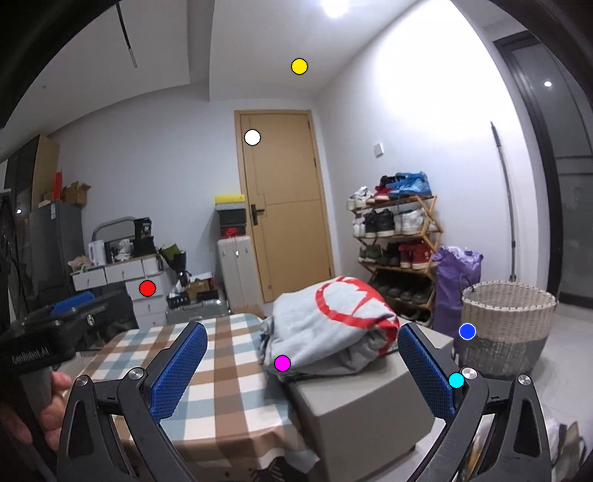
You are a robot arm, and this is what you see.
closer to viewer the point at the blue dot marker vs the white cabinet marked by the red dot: The point at the blue dot marker.
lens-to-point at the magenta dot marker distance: 0.36 metres.
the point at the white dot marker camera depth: 2.15 metres.
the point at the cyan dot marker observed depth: 0.06 metres.
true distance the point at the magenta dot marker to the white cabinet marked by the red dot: 1.73 metres.
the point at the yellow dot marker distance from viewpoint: 1.60 metres.
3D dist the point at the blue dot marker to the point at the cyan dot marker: 0.87 metres.
